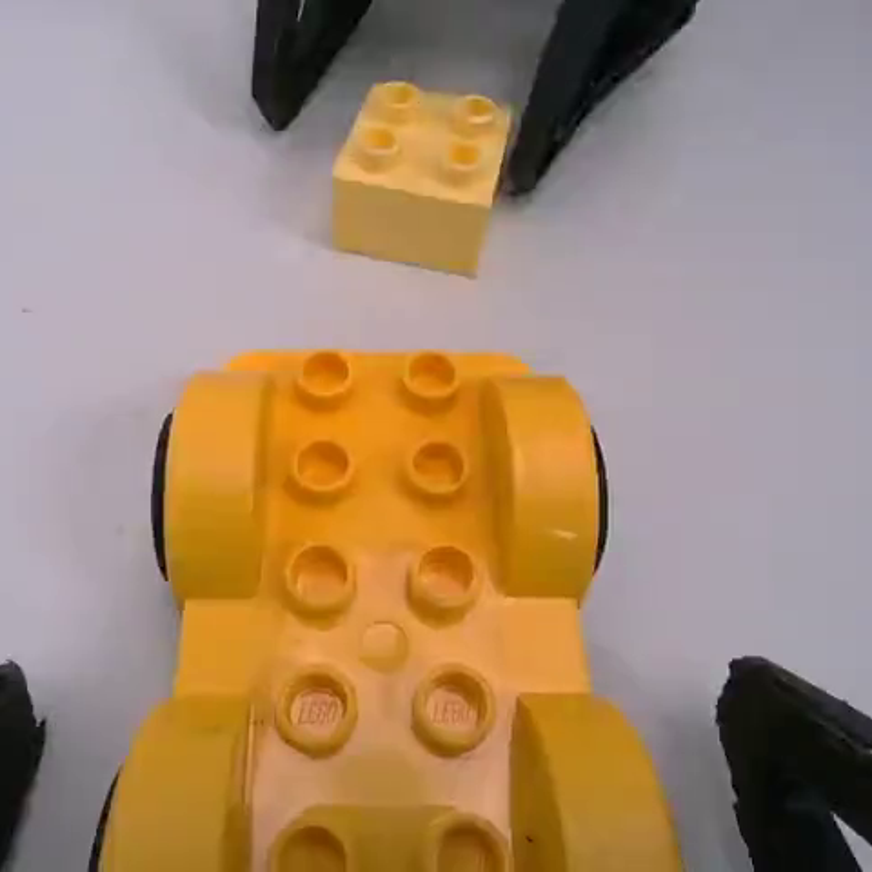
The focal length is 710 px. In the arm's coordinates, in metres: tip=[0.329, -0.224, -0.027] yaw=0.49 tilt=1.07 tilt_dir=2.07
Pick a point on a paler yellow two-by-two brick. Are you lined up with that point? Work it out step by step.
Paler yellow two-by-two brick: at (420, 178)
Going straight down, the gripper lands at: (380, 700)
Gap right in the picture ≈ 0.008 m
Gap up in the picture ≈ 0.099 m
Picture right, in the arm's axes = (cos(yaw), sin(yaw)) = (cos(0.49), sin(0.49)) = (0.882, 0.471)
Picture up, in the arm's axes = (-sin(yaw), cos(yaw)) = (-0.471, 0.882)
Move = gap right · picture right + gap up · picture up = 0.008 · (0.882, 0.471) + 0.099 · (-0.471, 0.882) = (-0.040, 0.091) m
Target = tip + move = (0.329, -0.224) + (-0.040, 0.091) = (0.289, -0.133) m
Distance to move = √((-0.040)² + 0.091²) = 0.099 m
Lined up (within 0.02 m)? 0.099 ≥ 0.02, so no
